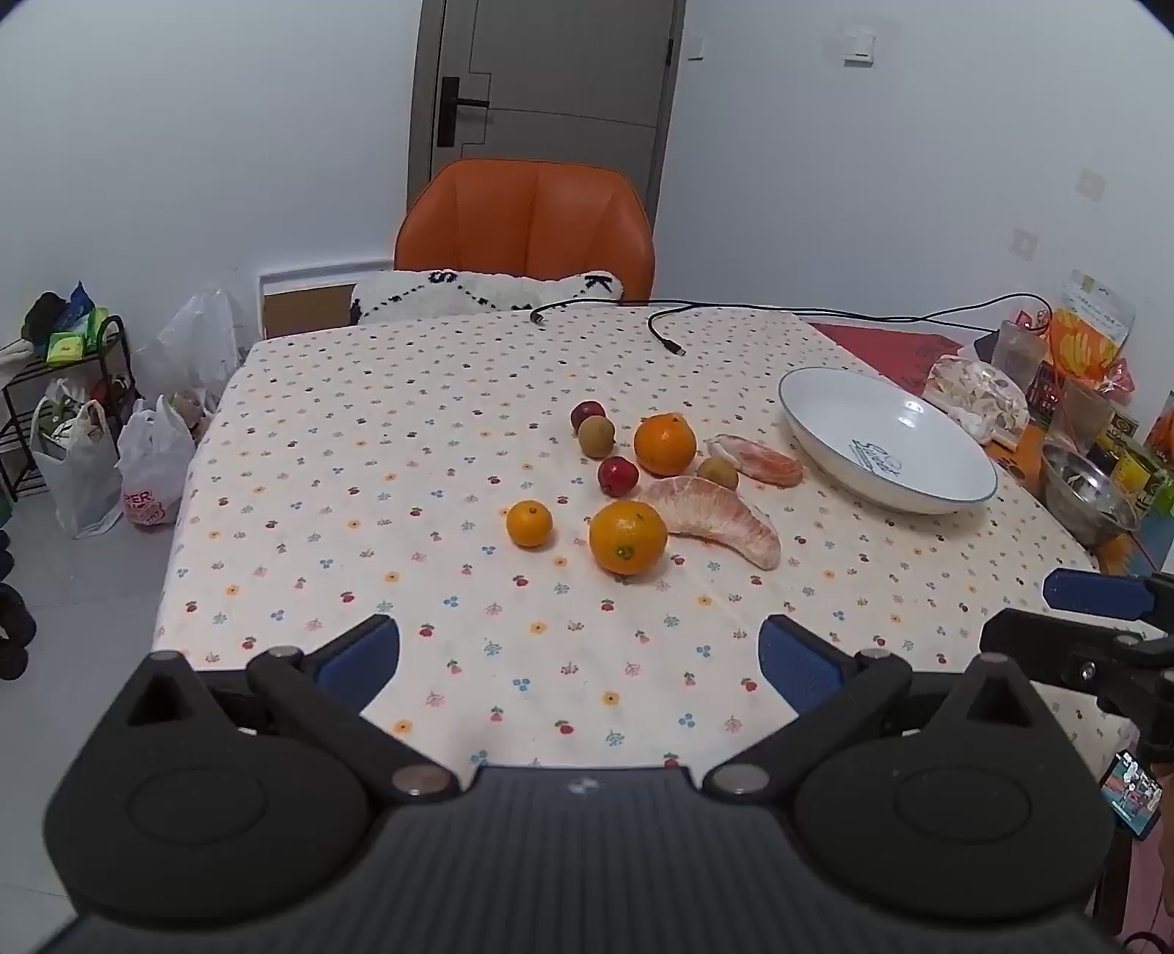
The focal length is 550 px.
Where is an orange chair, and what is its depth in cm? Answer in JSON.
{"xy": [524, 224], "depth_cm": 95.8}
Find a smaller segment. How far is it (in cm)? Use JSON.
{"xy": [759, 459], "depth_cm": 36.8}
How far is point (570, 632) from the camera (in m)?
0.254
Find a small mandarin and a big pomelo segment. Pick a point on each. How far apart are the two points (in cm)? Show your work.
Small mandarin: pixel (528, 524), depth ~ 28.8 cm
Big pomelo segment: pixel (715, 516), depth ~ 31.5 cm
Gap in the image plane ~ 10.7 cm
Depth gap = 31.5 - 28.8 = 2.7 cm
Straight-line distance = sqrt(gap in the image plane**2 + depth gap**2) = sqrt(10.7**2 + 2.7**2) = 11.0 cm
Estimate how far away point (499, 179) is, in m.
0.922
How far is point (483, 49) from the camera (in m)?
1.251
